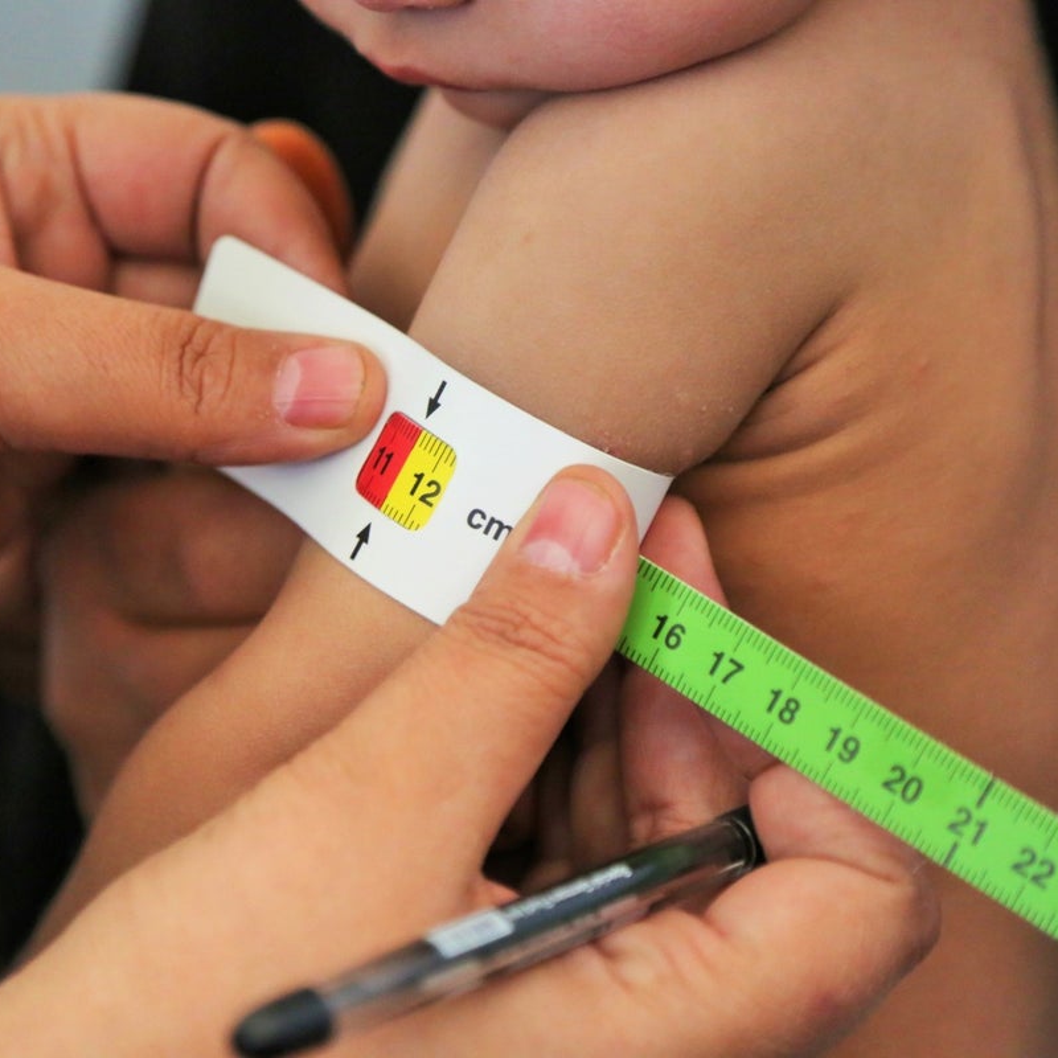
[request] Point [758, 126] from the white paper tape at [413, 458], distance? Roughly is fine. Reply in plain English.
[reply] That's roughly 7 centimetres.
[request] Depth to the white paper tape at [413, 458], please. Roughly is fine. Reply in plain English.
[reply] Around 28 centimetres.
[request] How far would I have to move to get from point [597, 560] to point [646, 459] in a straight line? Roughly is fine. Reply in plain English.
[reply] It's about 2 centimetres.
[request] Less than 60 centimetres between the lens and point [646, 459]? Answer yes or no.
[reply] yes
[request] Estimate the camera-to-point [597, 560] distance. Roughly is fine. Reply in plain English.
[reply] The depth is 25 centimetres.
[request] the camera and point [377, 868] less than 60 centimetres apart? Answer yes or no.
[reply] yes
